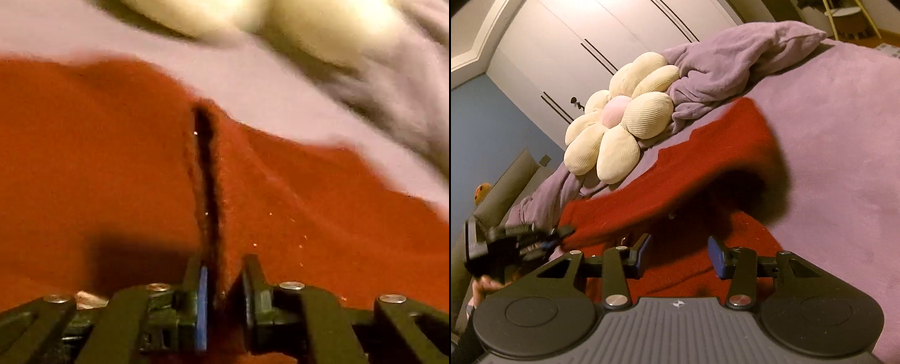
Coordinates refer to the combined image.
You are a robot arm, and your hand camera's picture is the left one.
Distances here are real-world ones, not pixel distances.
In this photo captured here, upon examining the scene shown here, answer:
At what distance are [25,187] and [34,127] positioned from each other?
0.040 meters

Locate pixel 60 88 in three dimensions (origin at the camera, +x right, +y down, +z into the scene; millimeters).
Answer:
(-100, -56, 265)

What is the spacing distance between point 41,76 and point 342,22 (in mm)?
315

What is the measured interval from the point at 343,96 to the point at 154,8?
0.738ft

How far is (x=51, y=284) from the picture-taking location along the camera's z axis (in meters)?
0.202

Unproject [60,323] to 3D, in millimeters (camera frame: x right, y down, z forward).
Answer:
(-33, 29, 87)

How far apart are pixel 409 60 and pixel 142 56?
0.319 metres

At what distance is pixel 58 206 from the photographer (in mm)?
227

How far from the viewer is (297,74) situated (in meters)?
0.475

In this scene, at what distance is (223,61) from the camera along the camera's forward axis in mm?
419

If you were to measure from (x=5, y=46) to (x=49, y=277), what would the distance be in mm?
181

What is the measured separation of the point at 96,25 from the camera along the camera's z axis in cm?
36.1

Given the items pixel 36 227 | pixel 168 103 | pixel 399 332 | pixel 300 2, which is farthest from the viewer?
pixel 300 2

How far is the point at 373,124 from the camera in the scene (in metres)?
0.502

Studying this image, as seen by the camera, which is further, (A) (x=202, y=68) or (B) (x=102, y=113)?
(A) (x=202, y=68)

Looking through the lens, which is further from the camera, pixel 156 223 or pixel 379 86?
pixel 379 86

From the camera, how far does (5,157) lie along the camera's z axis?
8.83 inches

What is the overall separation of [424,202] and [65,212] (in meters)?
0.314

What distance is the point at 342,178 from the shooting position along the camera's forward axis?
1.195ft

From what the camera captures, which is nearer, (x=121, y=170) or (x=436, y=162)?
(x=121, y=170)

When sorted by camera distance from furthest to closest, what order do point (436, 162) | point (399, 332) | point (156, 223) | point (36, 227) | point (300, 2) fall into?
1. point (436, 162)
2. point (300, 2)
3. point (156, 223)
4. point (36, 227)
5. point (399, 332)

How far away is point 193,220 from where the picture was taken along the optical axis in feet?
0.885

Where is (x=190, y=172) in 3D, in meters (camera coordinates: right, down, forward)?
(-0.021, -0.006, 0.286)
